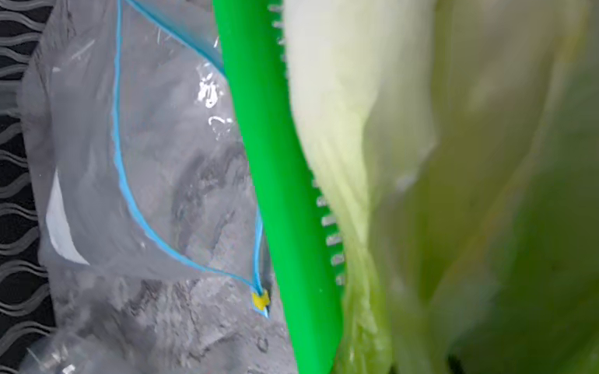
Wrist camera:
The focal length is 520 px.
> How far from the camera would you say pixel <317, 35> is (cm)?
Somewhere near 9.0 centimetres.
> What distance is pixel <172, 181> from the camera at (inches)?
It's 20.1 inches away.
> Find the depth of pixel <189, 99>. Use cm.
Maybe 47.2 centimetres.
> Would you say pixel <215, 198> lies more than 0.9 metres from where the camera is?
Nope.
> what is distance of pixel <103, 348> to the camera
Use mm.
It's roughly 669 millimetres from the lens.
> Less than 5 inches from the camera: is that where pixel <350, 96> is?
Yep.
